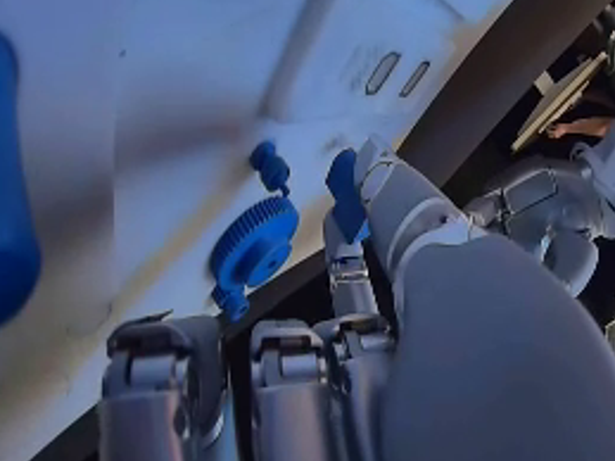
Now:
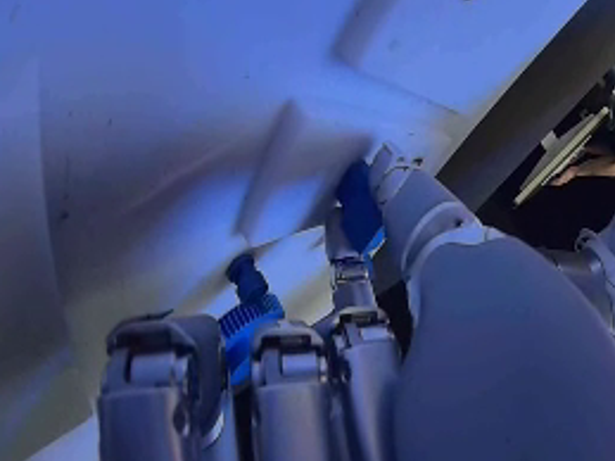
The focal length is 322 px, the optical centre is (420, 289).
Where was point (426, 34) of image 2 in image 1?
out of view
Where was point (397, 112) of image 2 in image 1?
[411, 9]
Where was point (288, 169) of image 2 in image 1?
[316, 45]
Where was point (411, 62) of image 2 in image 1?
out of view
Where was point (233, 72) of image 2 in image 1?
out of view
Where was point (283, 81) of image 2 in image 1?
out of view
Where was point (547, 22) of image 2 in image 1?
out of view
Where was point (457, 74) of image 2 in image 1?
out of view
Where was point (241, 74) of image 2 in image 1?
out of view
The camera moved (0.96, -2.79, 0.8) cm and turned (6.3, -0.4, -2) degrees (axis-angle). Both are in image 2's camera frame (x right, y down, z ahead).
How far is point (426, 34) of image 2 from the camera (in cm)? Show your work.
Match in image 1: out of view, so can't triangulate
Estimated depth ≈ 9.3 cm
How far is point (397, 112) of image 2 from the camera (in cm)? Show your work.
Match in image 1: (411, 9)
Lens distortion: too large to triangulate
Estimated depth ≈ 12.7 cm
